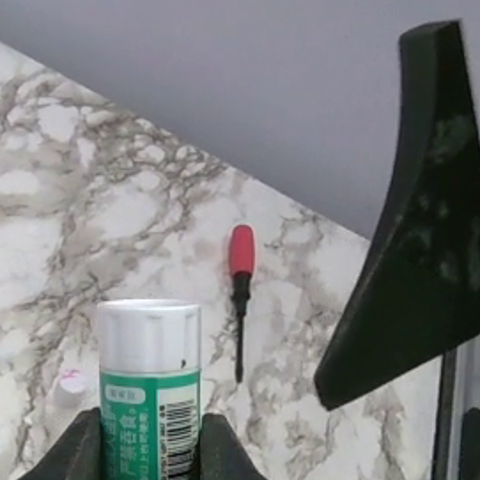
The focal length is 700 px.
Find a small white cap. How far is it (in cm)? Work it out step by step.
Pixel: (147, 337)
Opposite edges: (98, 337), (199, 337)
Size in the image = 199 - 98 = 101 px
Physical size ≈ 1.9 cm
Depth = focal length × physical size / size in the image = 700 × 1.9 / 101 = 13.2 cm
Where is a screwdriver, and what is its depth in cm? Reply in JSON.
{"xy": [241, 248], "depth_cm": 63.4}
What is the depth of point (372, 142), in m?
0.702
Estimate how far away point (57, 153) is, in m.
0.646
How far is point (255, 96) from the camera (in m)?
0.707
